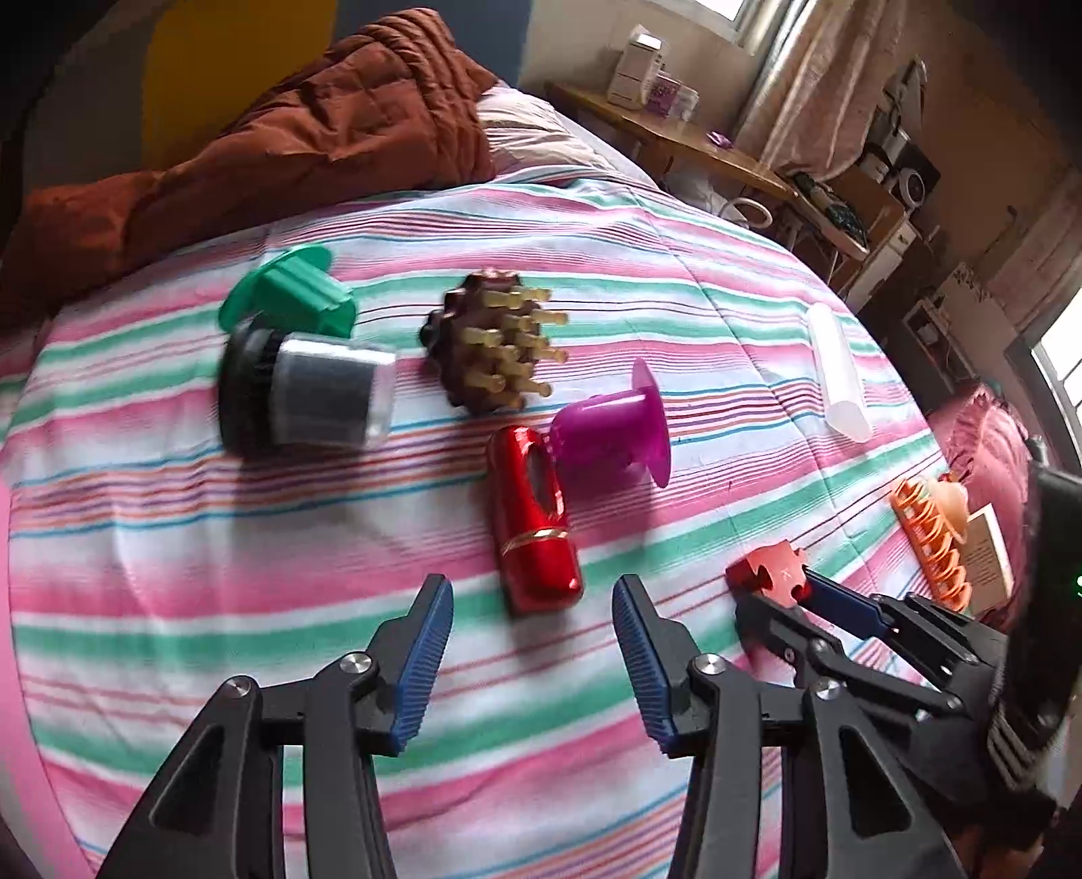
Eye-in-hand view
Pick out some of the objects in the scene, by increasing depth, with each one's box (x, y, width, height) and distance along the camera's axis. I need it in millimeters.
red glossy bottle: [486, 426, 97, 188], 136 mm
brown spiky ball: [419, 269, 148, 145], 145 mm
green plastic object: [218, 245, 138, 94], 155 mm
purple plastic suction cup: [548, 358, 124, 130], 162 mm
white plastic tube: [806, 303, 66, 140], 254 mm
pink pillow: [477, 85, 139, 89], 365 mm

